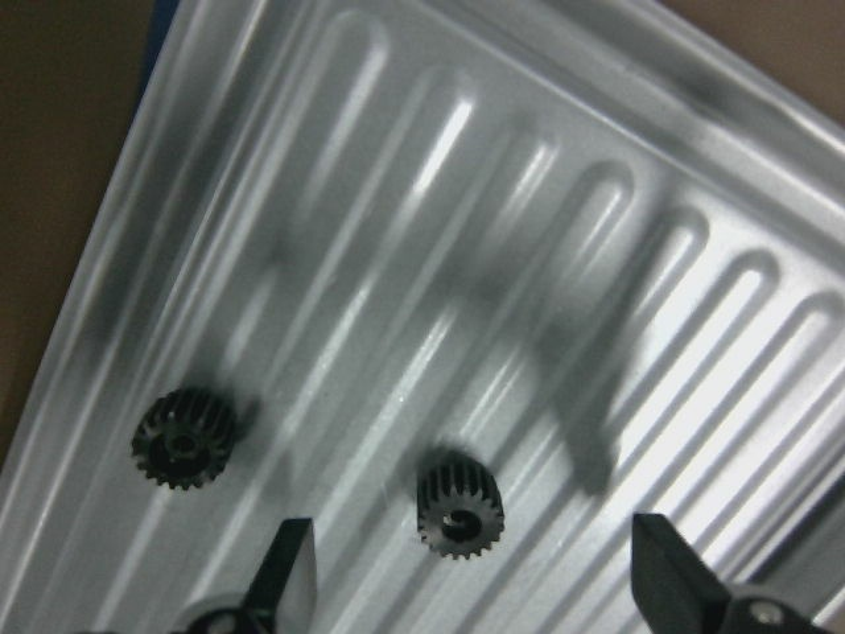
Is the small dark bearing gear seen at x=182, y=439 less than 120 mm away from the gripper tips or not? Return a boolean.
True
